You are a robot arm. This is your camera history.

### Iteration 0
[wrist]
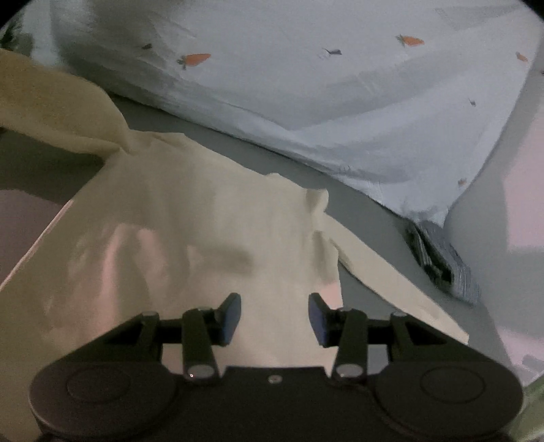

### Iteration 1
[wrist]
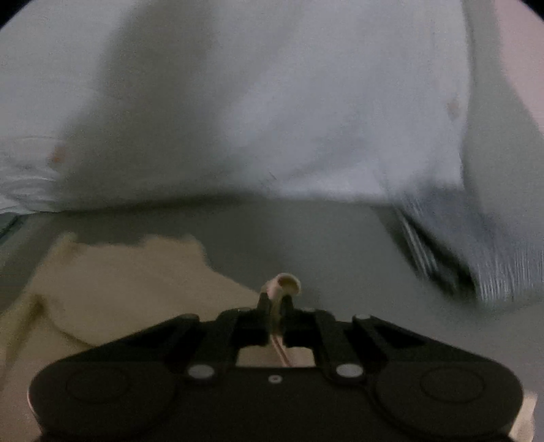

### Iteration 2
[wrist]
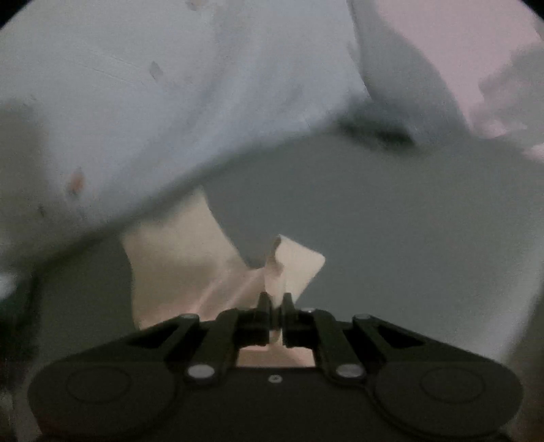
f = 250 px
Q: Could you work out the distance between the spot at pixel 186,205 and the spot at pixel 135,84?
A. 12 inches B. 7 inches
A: A
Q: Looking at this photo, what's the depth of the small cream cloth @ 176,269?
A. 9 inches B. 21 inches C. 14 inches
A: C
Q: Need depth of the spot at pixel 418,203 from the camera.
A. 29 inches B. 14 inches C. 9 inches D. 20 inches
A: B
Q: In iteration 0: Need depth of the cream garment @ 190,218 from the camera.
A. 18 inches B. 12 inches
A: B
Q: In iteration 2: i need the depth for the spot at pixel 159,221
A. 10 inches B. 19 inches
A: B
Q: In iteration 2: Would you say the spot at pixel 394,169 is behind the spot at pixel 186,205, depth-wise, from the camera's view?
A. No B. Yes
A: A
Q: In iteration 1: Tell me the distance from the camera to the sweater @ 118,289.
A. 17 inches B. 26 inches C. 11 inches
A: C
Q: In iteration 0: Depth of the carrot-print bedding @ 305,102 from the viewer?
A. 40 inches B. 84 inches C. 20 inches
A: C
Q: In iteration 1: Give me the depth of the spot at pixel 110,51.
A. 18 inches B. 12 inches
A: B
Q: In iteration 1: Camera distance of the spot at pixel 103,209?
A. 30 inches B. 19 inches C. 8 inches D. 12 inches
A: B
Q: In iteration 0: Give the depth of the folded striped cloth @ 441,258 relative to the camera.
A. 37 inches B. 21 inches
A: B
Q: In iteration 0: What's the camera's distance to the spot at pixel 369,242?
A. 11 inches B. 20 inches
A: B
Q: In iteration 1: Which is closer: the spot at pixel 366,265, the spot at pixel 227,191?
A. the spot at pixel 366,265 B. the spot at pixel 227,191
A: A
